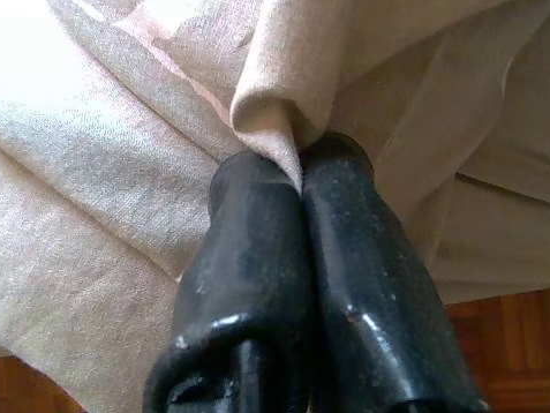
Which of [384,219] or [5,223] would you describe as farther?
[5,223]

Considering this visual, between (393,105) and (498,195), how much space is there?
112mm

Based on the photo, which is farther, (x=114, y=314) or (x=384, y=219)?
(x=114, y=314)

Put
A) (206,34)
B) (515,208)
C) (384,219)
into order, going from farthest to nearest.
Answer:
(515,208), (206,34), (384,219)

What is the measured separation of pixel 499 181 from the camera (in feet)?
0.610

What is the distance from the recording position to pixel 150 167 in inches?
3.65

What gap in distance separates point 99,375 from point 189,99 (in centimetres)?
5.8

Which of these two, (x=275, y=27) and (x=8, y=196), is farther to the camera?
(x=8, y=196)

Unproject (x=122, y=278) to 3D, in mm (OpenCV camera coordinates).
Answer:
(-31, 15, 95)

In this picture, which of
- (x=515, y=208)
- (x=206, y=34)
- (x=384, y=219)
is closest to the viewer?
(x=384, y=219)

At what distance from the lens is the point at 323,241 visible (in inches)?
2.41

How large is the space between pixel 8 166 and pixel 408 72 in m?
0.089

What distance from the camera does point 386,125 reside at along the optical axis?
0.342 ft

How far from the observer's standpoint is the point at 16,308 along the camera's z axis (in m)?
0.094

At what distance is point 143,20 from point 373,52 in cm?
4.7

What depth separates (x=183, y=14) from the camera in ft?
0.293

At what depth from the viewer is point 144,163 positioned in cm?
9.3

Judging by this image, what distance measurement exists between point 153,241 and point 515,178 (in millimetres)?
156

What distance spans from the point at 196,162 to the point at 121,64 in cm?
2.5

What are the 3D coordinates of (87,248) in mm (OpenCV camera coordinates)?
(-39, 9, 95)

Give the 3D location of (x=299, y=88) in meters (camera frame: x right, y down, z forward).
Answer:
(0.004, -0.017, 0.068)

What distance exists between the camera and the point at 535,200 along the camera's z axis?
0.192 m

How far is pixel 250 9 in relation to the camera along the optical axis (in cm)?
8.4
